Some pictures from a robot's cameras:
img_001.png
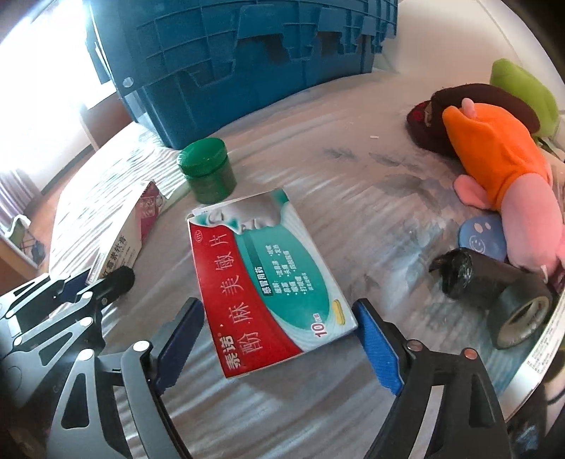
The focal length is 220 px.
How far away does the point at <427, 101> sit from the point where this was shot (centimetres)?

19.3 cm

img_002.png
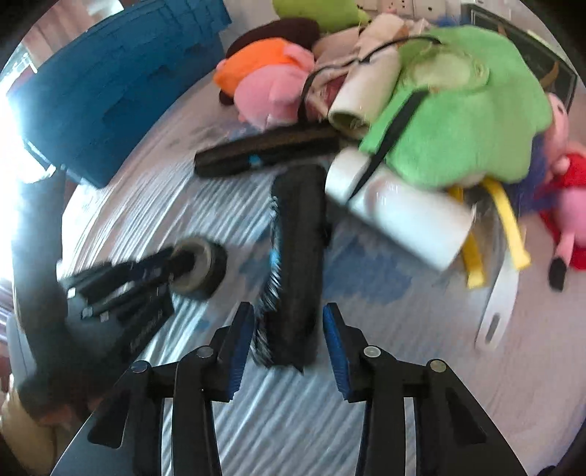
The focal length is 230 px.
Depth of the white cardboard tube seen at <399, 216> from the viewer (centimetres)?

11.1 cm

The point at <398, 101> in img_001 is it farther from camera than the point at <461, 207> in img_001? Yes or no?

Yes

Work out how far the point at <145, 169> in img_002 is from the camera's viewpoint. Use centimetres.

27.0 cm

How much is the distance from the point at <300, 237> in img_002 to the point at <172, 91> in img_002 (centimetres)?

49.3 cm

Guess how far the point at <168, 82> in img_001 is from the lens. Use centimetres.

15.3 cm

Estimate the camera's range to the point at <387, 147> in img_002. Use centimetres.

11.0 cm

